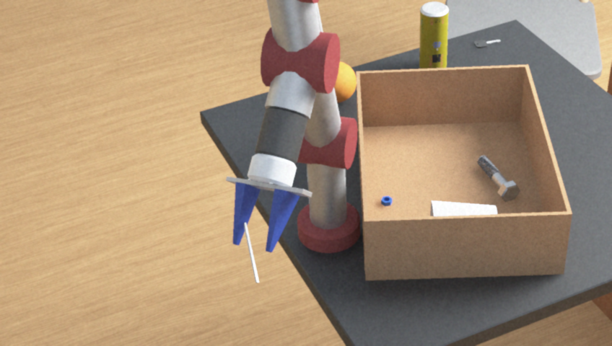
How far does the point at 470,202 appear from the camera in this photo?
5.610 ft

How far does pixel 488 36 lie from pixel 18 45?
2391mm

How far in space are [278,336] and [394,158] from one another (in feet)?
3.45

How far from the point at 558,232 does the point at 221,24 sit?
8.805 ft

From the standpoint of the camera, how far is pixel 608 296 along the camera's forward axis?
2.69m

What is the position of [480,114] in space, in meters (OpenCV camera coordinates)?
(0.314, -0.105, 1.872)

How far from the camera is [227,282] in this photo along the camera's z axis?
2.90 meters

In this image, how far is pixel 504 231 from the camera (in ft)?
4.99

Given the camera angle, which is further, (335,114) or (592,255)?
(592,255)

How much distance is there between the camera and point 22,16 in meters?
4.16

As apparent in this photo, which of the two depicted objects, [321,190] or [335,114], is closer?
[335,114]

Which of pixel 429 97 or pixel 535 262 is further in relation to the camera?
pixel 429 97

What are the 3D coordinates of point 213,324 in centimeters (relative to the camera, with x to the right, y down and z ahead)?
(-24.6, 40.7, 278.1)

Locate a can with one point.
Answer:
[433,35]

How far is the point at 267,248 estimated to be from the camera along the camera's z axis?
49.77 inches

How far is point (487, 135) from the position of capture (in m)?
1.85

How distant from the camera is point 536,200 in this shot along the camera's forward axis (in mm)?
1707

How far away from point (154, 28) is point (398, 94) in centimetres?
234.9
